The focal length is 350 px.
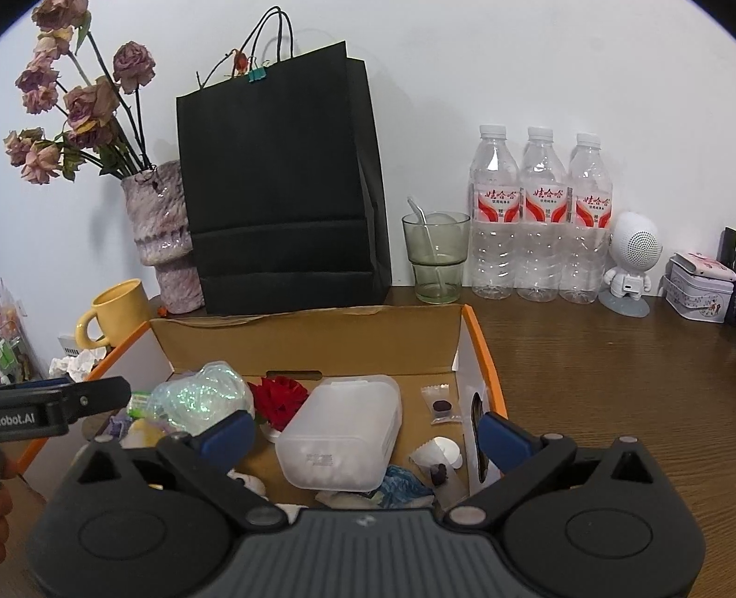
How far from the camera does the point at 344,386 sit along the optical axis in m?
0.234

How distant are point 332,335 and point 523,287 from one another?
0.910ft

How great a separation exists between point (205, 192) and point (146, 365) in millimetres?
230

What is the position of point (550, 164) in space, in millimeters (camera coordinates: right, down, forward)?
(222, -171, 362)

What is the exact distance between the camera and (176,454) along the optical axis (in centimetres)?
7.1

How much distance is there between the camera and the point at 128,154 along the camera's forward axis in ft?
1.262

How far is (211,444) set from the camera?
93mm

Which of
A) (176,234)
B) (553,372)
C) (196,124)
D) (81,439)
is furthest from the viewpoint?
(176,234)

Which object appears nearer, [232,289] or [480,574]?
[480,574]

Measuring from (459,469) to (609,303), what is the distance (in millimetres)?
344

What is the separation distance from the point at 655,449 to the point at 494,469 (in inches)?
6.96

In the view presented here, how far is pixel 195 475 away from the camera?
0.206ft

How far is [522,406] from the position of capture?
26.1 centimetres

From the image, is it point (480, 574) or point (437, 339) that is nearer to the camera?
point (480, 574)

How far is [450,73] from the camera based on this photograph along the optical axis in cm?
37.5

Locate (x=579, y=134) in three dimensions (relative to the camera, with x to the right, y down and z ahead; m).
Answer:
(0.263, -0.214, 0.342)

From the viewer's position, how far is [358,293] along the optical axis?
41.0 centimetres

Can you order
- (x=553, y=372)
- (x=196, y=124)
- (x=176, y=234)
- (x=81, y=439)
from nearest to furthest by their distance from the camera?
(x=81, y=439) < (x=553, y=372) < (x=196, y=124) < (x=176, y=234)

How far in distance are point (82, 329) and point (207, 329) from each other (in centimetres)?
27.1

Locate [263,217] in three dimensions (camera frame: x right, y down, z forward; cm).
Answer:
(-12.6, -10.0, 40.1)

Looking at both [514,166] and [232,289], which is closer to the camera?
[514,166]

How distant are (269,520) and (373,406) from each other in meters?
0.163

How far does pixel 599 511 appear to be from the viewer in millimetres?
45
